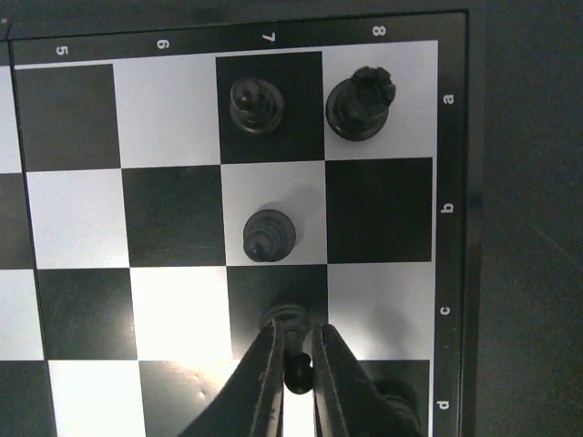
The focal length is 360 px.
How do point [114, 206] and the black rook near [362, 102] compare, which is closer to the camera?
the black rook near [362, 102]

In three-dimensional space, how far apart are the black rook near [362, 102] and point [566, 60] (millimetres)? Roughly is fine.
85 millimeters

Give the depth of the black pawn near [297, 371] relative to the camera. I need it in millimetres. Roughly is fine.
93 millimeters

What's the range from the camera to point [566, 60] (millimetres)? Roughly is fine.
113 millimeters

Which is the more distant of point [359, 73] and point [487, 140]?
point [487, 140]

